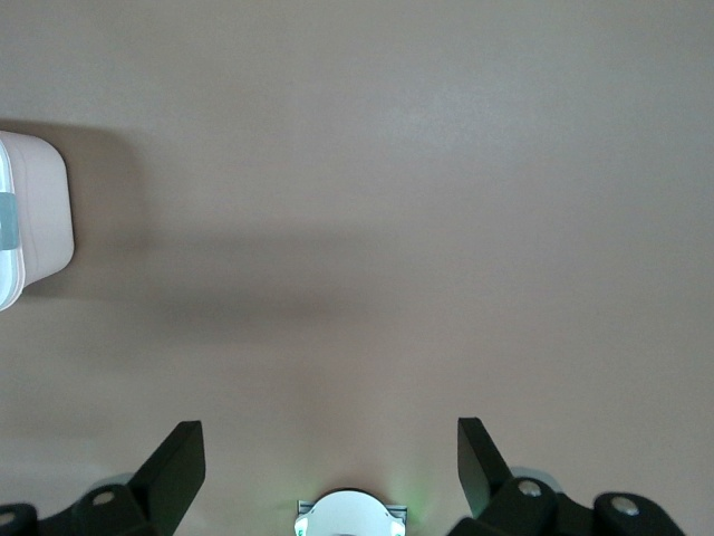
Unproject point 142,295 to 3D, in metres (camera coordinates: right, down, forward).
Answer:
(-0.335, 0.039, 0.663)

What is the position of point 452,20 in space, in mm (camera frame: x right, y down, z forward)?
(120, -322, 553)

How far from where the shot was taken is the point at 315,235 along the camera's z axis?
629 millimetres

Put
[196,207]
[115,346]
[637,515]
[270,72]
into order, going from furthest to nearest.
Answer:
[115,346]
[196,207]
[270,72]
[637,515]

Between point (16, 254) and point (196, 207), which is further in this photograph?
point (196, 207)

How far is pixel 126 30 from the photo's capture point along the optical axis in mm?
572

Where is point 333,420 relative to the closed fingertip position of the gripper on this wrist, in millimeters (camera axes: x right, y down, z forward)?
(-32, 185, 537)

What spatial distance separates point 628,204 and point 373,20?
0.430m

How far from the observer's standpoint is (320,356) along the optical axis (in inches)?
26.54

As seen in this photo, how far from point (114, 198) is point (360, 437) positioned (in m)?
0.530

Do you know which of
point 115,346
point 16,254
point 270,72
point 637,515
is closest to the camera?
point 637,515

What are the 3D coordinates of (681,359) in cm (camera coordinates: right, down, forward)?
(48.9, 13.6, 65.0)

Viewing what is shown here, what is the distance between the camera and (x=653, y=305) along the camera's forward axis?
63.2 centimetres

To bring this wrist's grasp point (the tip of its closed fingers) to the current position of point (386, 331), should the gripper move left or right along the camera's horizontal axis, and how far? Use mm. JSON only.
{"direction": "right", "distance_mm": 52}

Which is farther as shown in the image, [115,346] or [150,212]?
[115,346]

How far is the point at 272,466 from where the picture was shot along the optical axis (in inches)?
28.62

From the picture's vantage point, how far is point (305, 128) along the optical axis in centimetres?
59.4

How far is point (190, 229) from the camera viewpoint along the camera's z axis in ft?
2.082

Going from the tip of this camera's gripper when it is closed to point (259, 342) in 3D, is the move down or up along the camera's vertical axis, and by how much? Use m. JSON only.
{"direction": "down", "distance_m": 0.053}

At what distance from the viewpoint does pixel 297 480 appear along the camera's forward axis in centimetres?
73.2

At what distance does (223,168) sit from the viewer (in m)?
0.611

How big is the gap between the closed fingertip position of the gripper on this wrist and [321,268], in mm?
483

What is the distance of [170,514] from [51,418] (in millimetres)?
779

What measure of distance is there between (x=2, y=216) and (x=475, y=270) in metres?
0.596

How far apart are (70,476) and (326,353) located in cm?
51.6

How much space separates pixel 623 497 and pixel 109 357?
0.758 metres
